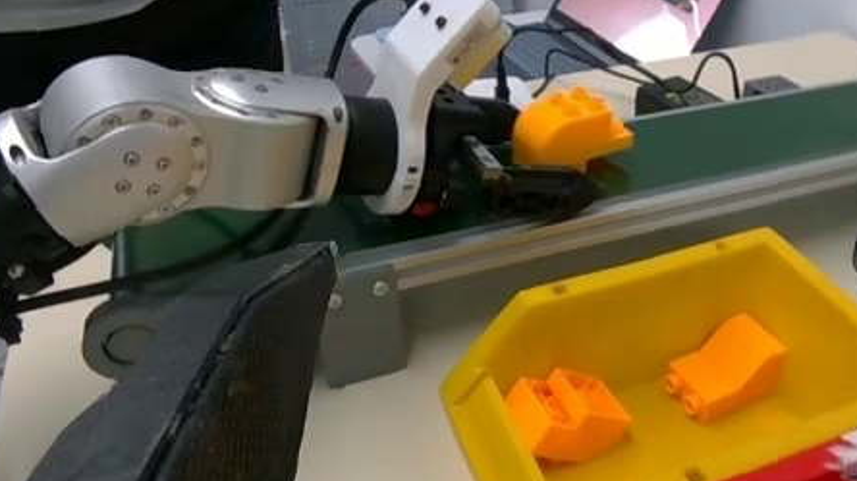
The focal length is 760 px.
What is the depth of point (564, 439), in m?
0.333
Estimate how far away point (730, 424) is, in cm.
36.7
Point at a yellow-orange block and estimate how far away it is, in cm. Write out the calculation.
Location: (734, 369)
Opposite edges: (683, 407), (774, 339)
Span in the image = √((774 − 683)² + (407 − 339)²) = 114 px
Physical span ≈ 5.6 cm
Distance = focal length × physical span / span in the image = 760 × 5.6 / 114 = 37.3 cm
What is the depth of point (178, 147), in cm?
30.1
